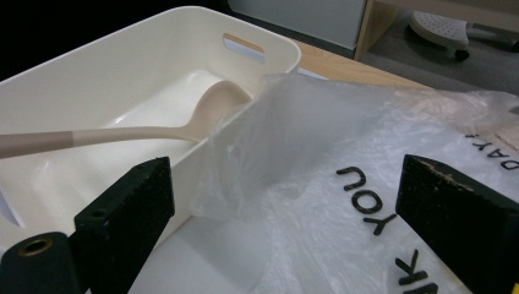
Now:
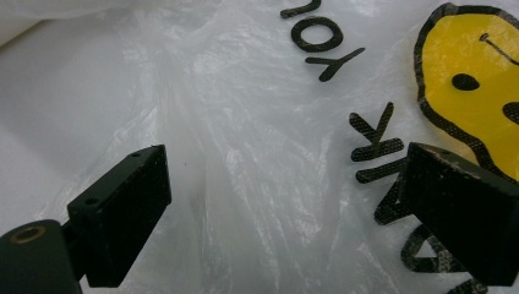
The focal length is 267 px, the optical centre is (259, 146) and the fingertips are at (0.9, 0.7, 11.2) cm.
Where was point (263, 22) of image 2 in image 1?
[335, 194]
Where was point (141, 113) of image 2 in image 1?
[278, 251]
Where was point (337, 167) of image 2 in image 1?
[392, 289]
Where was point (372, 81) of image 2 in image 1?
[404, 236]
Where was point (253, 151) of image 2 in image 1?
[344, 278]
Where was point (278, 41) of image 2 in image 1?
[345, 206]
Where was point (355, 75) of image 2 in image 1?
[394, 231]
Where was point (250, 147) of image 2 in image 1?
[342, 276]
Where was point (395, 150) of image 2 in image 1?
[423, 278]
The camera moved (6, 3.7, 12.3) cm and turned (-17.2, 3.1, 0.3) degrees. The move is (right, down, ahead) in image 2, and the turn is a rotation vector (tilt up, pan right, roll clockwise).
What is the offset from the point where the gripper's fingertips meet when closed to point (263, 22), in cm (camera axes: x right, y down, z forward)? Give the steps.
In image 1: (335, 194)
Lens distortion: small
Corrected for the turn = (335, 194) rotated by (17.2, -3.1, -0.3) degrees = (319, 113)
Shift in y = 113 − 22 = 91 px
Pixels from centre = 113 − 146 = -33 px
Depth = (focal length × move down − pixels from centre × move ahead) / shift = (267 × 3.7 − (-33) × 12.3) / 91 = (987.9 − (-405.9)) / 91 = 1393.8 / 91 = 15.3 cm
Right of the camera = (x − centre x) × depth / focal length = (263 − 259) × 15.3 / 267 = 0.2 cm
Down from the camera = (y − centre y) × depth / focal length = (22 − 146) × 15.3 / 267 = -7.1 cm
Offset = (right, down, depth) − fingertips = (0.2, -7.1, 15.3) − (0.9, 0.7, 11.2) = (-0.7, -7.8, 4.1) cm
If I closed now, would that point be between the fingertips? no
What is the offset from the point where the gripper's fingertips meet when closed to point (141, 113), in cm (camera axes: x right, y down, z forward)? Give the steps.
In image 1: (278, 251)
Lens distortion: small
Corrected for the turn = (278, 251) rotated by (17.2, -3.1, -0.3) degrees = (263, 166)
Shift in x = 263 − 141 = 122 px
Pixels from centre = 263 − 259 = 4 px
Depth = (focal length × move right − pixels from centre × move ahead) / shift = (267 × 6 − 4 × 12.3) / 122 = (1602 − 49.2) / 122 = 1552.8 / 122 = 12.7 cm
Right of the camera = (x − centre x) × depth / focal length = (141 − 259) × 12.7 / 267 = -5.6 cm
Down from the camera = (y − centre y) × depth / focal length = (113 − 146) × 12.7 / 267 = -1.6 cm
Offset = (right, down, depth) − fingertips = (-5.6, -1.6, 12.7) − (0.9, 0.7, 11.2) = (-6.5, -2.3, 1.5) cm
If I closed now, would that point be between the fingertips? no
